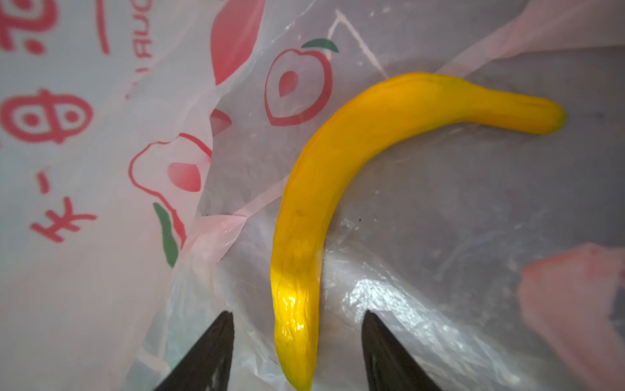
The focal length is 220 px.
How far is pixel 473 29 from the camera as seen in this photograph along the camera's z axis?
0.102 metres

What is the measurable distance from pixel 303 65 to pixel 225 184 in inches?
4.03

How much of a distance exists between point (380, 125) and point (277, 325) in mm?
119

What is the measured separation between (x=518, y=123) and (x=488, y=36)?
38mm

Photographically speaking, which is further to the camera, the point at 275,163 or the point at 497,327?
the point at 275,163

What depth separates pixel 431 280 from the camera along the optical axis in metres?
0.118

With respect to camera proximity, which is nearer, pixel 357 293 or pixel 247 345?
pixel 357 293

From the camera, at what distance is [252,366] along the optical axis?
6.99 inches

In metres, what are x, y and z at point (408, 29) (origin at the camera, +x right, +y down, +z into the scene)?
(0.047, -0.076, 0.112)

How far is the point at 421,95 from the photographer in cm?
9.7

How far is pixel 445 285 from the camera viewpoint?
0.378ft

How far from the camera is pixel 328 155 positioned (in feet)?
0.377

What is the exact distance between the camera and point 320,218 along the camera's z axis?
0.125 metres

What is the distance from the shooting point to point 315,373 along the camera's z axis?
15.0cm

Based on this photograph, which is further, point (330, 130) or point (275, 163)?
point (275, 163)

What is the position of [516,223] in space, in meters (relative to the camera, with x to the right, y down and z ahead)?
(0.088, 0.011, 0.102)

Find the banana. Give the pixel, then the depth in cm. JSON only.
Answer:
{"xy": [337, 162], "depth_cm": 11.6}

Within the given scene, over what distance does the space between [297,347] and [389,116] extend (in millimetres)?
127
